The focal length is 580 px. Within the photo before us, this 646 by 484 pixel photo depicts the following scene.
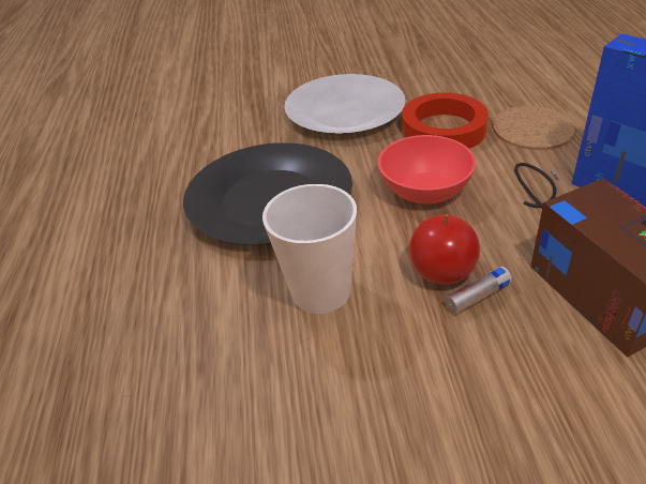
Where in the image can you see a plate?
(252,183)

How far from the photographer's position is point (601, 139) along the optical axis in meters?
0.575

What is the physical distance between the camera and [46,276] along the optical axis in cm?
60.0

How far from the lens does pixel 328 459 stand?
0.419 m

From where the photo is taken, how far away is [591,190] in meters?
0.493

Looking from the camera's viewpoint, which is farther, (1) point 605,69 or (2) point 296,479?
(1) point 605,69

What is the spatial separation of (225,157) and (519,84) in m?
0.432

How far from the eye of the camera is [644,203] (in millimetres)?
577

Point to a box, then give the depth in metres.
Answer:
(641, 116), 0.532 metres

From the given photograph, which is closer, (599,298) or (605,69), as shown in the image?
(599,298)

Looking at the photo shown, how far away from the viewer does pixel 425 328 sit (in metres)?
0.499

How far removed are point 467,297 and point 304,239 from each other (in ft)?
0.516

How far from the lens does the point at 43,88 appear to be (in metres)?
0.924

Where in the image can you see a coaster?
[534, 127]

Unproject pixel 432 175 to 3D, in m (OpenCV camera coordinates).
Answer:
(0.127, -0.078, 0.661)

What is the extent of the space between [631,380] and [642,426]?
0.041 m

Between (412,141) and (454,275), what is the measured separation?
213 millimetres

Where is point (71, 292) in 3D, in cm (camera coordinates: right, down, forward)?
(-23.9, 4.9, 57.9)

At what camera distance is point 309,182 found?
672 millimetres

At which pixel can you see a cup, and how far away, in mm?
[319,259], 469 mm
